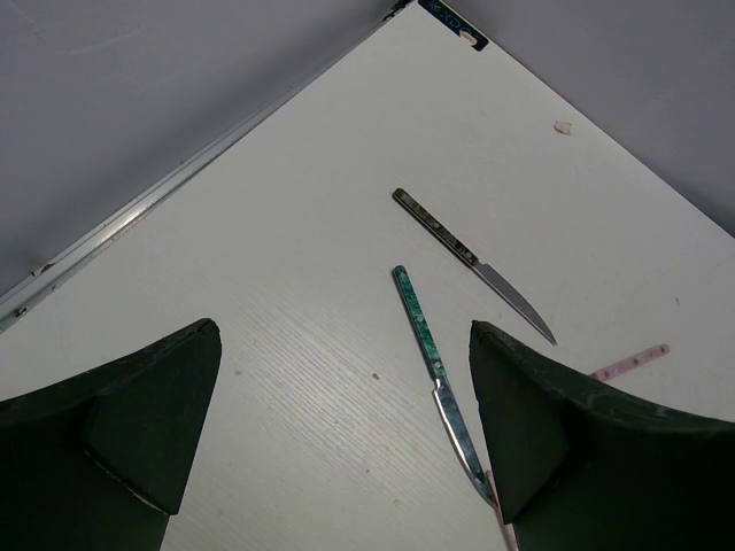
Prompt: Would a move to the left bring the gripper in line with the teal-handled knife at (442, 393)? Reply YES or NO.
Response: NO

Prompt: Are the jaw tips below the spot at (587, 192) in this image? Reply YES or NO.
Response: YES

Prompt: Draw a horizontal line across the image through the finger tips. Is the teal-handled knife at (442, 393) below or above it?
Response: below

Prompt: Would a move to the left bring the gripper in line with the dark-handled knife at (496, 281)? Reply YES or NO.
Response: NO

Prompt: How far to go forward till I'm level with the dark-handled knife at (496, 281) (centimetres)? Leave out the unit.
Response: 22.3

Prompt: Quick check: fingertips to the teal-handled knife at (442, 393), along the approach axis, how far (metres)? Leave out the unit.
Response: 0.102

